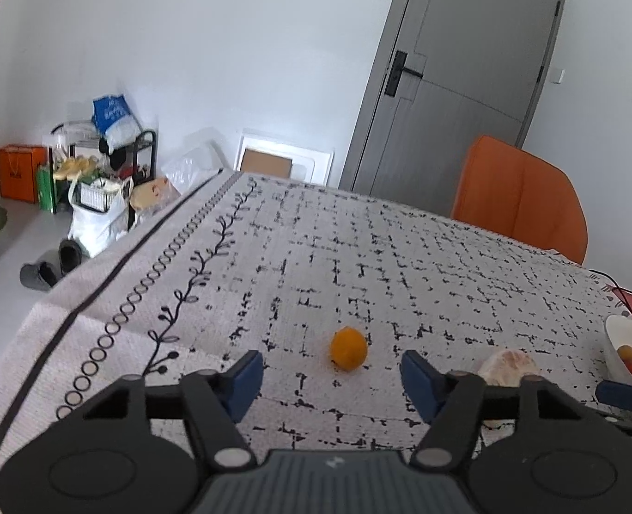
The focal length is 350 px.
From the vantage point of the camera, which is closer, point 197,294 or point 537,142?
point 197,294

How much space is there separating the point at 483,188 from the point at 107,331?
750 mm

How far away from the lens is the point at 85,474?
44 mm

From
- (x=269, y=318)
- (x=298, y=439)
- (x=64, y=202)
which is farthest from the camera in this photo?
(x=64, y=202)

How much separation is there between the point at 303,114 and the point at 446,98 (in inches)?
28.12

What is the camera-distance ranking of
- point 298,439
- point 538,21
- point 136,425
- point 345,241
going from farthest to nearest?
point 538,21
point 345,241
point 298,439
point 136,425

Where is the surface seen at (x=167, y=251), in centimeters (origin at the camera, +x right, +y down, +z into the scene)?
(-12.4, -0.5, 27.0)

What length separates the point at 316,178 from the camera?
5.612ft

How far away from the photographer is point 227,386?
0.314 feet

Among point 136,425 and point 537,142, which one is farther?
point 537,142

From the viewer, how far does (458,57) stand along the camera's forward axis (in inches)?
54.28

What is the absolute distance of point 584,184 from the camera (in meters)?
1.066

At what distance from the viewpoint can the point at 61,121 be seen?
152.7 cm

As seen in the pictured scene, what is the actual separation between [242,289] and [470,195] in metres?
0.600

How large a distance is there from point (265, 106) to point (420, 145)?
791 millimetres

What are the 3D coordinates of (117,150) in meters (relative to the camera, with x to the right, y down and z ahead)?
(-1.025, -0.557, 1.495)

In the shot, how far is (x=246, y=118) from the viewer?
159.7 cm

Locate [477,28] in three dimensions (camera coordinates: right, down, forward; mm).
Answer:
(779, -1152, 1292)

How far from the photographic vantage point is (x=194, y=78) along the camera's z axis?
149.1 cm

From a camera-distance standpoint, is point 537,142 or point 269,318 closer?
point 269,318

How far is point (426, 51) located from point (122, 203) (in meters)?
1.579

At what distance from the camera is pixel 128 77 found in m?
1.458

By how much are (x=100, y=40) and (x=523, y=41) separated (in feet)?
7.384
